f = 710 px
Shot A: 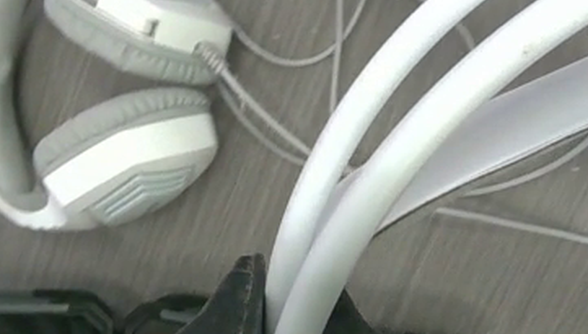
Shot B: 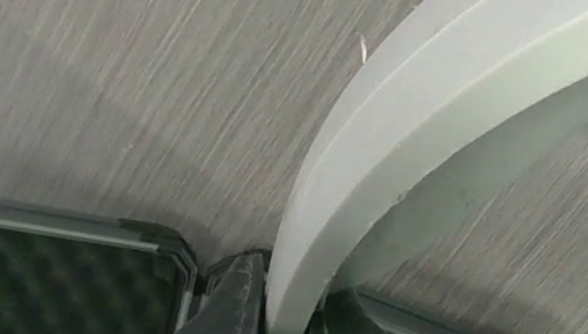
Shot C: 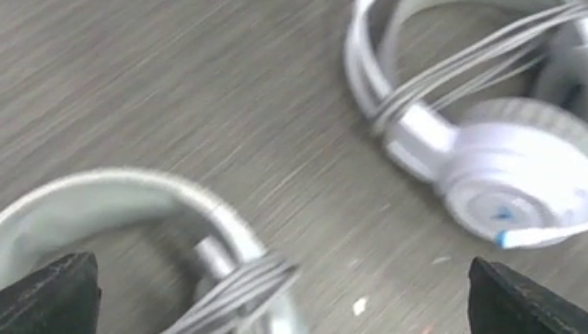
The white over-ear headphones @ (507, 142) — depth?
About 40.3 cm.
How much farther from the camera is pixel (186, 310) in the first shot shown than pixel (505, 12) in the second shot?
32.6 cm.
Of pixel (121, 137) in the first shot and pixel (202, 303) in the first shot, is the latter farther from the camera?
Yes.
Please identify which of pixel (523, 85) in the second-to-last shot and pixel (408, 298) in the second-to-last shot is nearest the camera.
Pixel (523, 85) in the second-to-last shot.
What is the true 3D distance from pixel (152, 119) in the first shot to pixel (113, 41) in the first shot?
About 4.6 cm.
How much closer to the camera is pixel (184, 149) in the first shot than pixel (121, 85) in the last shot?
7.4 cm.
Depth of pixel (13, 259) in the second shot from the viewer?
About 40.0 cm.
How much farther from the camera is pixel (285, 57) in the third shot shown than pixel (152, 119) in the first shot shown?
11.6 cm.
